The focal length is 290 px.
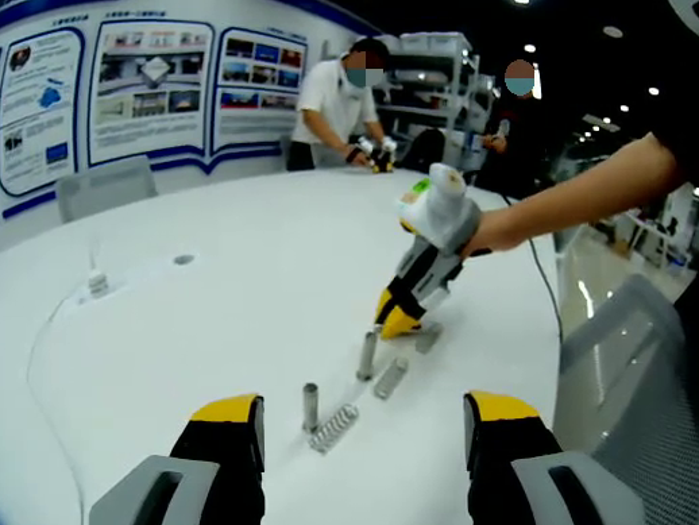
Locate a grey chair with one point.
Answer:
(641, 393)

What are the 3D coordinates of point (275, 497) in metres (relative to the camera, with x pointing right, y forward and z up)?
(-0.057, 0.156, -0.176)

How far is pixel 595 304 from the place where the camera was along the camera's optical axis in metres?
1.718

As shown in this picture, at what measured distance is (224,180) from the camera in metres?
2.202

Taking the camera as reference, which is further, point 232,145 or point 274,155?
point 274,155

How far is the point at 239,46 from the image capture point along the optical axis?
1705 mm

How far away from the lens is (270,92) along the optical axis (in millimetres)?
2158

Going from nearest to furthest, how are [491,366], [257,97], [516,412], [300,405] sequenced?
[516,412], [300,405], [491,366], [257,97]

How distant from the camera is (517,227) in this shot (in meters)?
0.259

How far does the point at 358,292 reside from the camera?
42.7 centimetres

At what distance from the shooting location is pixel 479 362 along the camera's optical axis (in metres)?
0.304

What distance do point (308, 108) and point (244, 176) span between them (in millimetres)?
1341

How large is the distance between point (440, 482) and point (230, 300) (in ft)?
1.110

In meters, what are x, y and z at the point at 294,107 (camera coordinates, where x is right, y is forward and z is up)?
(-0.537, 2.439, 1.497)

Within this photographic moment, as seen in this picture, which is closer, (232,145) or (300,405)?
(300,405)

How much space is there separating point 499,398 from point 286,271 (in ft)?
1.330

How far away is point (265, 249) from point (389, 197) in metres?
0.606

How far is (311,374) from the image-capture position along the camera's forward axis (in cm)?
27.7
